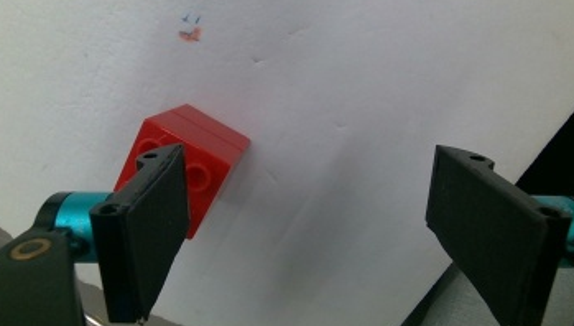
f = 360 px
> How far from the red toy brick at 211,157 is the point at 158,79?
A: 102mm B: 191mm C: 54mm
C
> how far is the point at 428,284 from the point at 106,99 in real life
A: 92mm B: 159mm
B
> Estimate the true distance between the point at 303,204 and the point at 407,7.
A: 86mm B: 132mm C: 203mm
A
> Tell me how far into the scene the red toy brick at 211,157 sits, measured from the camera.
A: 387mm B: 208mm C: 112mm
C
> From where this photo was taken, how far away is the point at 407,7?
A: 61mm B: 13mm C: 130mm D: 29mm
C
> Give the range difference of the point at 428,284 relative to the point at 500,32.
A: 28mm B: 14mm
A
